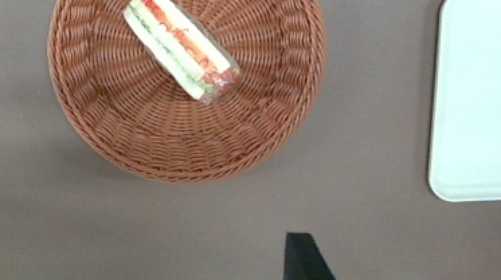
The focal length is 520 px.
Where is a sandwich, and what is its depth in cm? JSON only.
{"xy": [181, 42], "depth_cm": 50.5}
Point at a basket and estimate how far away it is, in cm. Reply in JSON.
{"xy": [90, 79], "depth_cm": 59.4}
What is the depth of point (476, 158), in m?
0.641
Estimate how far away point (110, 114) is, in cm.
60.0
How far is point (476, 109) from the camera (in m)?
0.630
